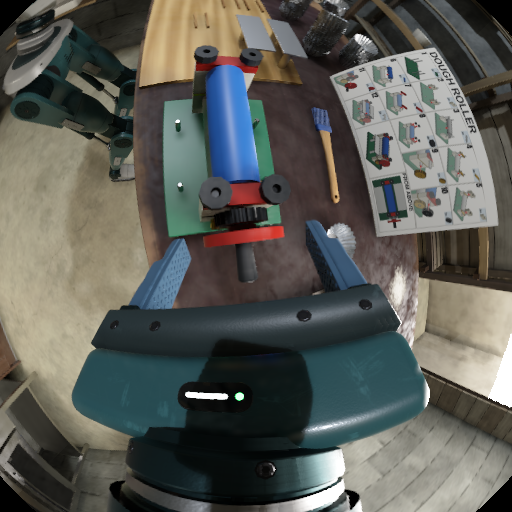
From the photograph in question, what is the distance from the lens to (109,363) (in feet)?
0.16

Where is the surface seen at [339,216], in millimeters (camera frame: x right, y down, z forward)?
(162, -77, 367)

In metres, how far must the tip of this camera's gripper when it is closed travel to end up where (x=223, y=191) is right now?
0.05

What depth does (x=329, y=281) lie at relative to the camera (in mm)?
97

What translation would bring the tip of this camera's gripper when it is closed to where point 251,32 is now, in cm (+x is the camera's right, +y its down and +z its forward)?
(0.0, -41.5, 6.6)

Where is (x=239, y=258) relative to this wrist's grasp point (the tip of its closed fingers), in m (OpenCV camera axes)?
(-0.005, 0.014, 0.017)

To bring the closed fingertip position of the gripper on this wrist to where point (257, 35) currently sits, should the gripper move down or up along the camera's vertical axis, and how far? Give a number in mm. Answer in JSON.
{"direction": "up", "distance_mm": 408}

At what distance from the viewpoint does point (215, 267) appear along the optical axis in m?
0.30

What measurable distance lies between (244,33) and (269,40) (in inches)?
1.96

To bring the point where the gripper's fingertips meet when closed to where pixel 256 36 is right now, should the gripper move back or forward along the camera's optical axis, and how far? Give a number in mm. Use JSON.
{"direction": "forward", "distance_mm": 69}

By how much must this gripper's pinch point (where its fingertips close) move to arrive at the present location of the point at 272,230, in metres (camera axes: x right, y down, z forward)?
(0.023, -0.010, 0.021)

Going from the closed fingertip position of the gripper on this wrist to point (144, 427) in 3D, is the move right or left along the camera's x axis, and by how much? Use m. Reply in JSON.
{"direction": "left", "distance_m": 0.019}

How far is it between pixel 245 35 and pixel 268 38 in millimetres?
46

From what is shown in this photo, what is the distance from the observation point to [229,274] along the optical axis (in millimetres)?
310

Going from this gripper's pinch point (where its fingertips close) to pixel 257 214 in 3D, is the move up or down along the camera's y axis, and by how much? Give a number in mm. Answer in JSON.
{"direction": "up", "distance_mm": 26}

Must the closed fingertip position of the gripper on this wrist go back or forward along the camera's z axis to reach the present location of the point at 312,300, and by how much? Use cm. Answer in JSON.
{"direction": "back", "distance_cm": 8.9}

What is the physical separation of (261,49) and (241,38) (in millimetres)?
130

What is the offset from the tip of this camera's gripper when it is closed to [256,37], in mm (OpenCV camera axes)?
(9, -398, 70)

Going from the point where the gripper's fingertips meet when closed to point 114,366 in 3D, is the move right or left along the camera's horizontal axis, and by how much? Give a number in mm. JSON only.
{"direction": "left", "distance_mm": 37}

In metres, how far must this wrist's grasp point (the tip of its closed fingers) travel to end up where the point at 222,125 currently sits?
0.12
